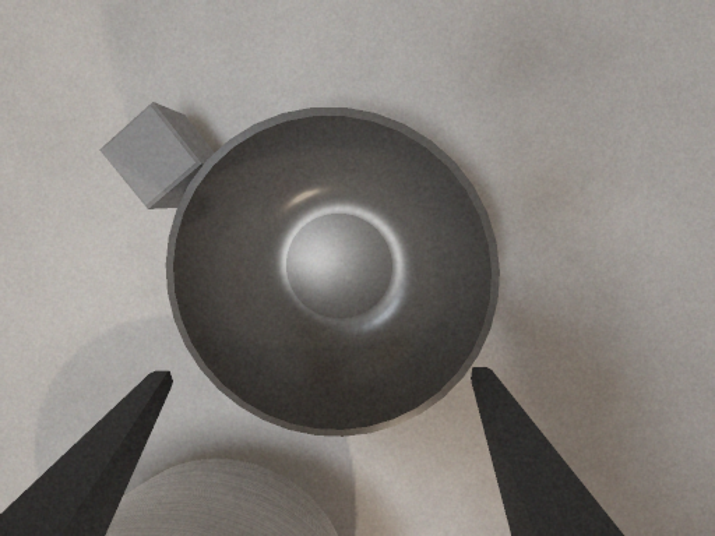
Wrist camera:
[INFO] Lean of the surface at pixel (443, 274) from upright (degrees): 47°
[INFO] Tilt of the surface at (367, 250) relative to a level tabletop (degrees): 0°
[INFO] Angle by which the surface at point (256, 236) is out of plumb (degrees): 57°
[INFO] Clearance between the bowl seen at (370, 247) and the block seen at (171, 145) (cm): 0.7 centimetres
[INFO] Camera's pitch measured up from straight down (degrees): 10°
